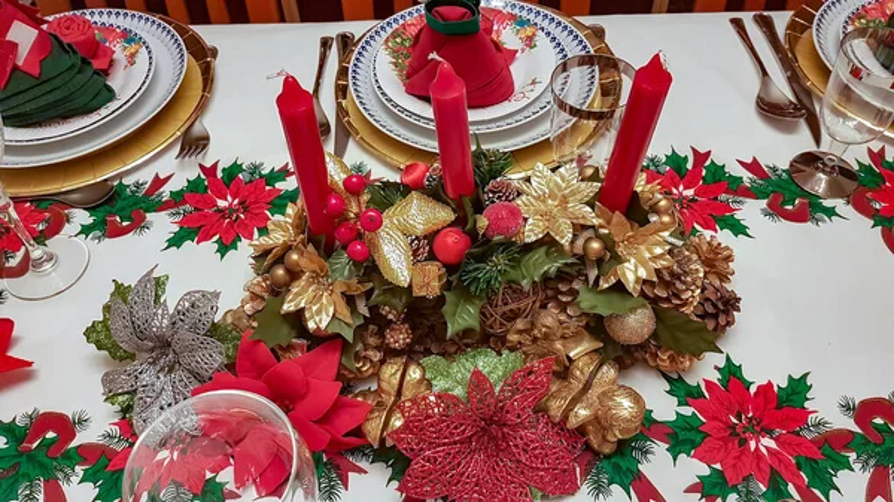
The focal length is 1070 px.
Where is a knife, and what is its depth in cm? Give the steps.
Position in the image: (791, 75)
Opposite edges: (760, 12), (821, 143)
Size in pixels = √((821 - 760)² + (143 - 12)²) = 145 px
Actual size ≈ 15.2 cm
Distance = focal length × actual size / size in pixels = 1070 × 15.2 / 145 = 112.2 cm
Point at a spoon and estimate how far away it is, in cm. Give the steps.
Position in the image: (768, 85)
Opposite edges: (732, 18), (787, 119)
Size in pixels = √((787 - 732)² + (119 - 18)²) = 115 px
Actual size ≈ 12.0 cm
Distance = focal length × actual size / size in pixels = 1070 × 12.0 / 115 = 111.7 cm
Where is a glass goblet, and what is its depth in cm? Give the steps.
Position in the image: (587, 107)
Opposite edges: (574, 163), (601, 54)
Size in pixels = √((601 - 574)² + (163 - 54)²) = 112 px
Actual size ≈ 10.1 cm
Distance = focal length × actual size / size in pixels = 1070 × 10.1 / 112 = 96.5 cm
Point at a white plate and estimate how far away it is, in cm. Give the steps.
Position in the image: (480, 116)
Opposite edges: (374, 79), (555, 64)
Size in pixels = √((555 - 374)² + (79 - 64)²) = 182 px
Actual size ≈ 18.9 cm
Distance = focal length × actual size / size in pixels = 1070 × 18.9 / 182 = 111.1 cm
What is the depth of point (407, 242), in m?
0.89
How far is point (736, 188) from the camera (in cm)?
106.1
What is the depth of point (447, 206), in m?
0.90
